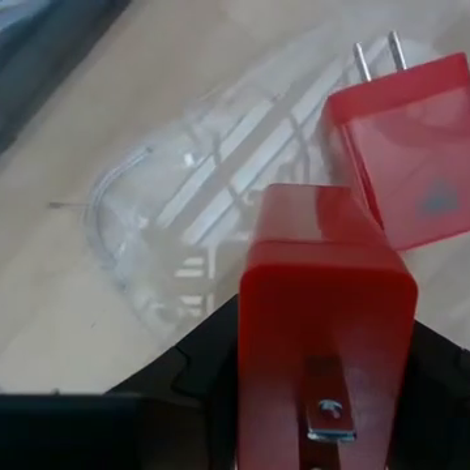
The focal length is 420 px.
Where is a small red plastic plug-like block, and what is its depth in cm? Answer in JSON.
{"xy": [329, 289], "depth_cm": 6.3}
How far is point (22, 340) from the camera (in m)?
0.168
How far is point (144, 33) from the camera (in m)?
0.161
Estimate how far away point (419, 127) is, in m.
0.131
